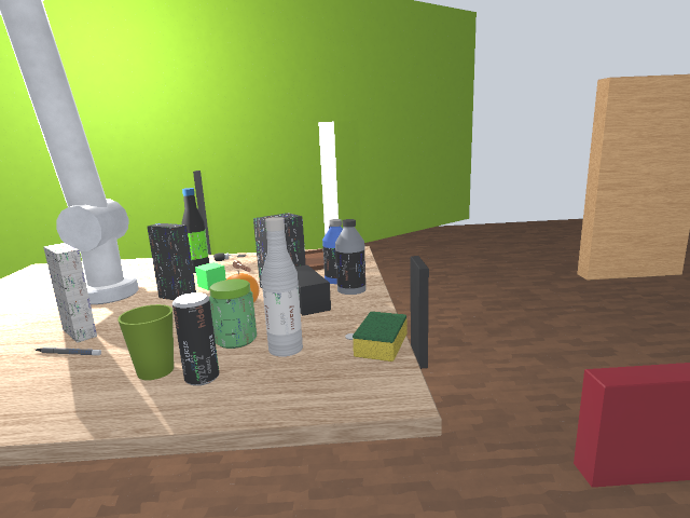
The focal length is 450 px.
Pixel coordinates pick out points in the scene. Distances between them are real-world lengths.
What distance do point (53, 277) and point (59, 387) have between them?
0.26 metres

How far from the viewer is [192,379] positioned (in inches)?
26.53

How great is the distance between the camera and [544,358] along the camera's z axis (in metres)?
2.37

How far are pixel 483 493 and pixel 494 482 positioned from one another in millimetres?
69

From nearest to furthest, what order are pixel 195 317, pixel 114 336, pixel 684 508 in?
1. pixel 195 317
2. pixel 114 336
3. pixel 684 508

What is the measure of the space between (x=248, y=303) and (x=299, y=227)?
1.045 feet

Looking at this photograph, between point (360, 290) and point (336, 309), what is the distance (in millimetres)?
105

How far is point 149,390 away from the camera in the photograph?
0.68 m

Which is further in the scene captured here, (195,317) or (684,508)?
(684,508)

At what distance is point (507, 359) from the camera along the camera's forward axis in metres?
2.37

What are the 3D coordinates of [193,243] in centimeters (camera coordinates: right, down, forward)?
(-41.5, -4.3, 122.5)

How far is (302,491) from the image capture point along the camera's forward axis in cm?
156.0

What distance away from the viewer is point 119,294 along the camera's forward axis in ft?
3.45

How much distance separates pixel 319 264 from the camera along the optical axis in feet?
4.04

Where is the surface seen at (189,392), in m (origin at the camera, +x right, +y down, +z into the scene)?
(-0.232, 0.198, 0.665)

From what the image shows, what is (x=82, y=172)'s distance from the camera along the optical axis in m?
0.99

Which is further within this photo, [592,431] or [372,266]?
[592,431]

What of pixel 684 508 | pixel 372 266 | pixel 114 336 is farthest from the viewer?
pixel 684 508

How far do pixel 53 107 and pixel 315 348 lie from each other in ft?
2.50

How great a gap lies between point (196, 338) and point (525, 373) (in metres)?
1.99

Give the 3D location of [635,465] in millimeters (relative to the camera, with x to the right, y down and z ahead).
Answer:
(976, 694, 1503)

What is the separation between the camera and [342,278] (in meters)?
1.03
